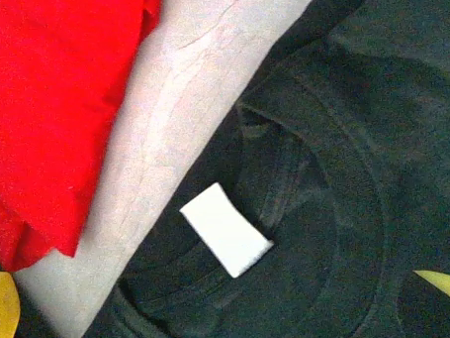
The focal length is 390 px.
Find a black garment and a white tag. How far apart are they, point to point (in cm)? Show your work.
Black garment: at (368, 149), depth ≈ 16.4 cm
White tag: at (233, 241), depth ≈ 20.2 cm
Difference in the image plane ≈ 7.2 cm
Depth difference = 20.2 − 16.4 = 3.8 cm
Distance = √(difference in the image plane² + depth difference²) = √(7.2² + 3.8²) = 8.1 cm
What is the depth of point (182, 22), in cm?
21.7
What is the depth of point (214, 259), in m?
0.213
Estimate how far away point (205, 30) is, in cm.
21.1
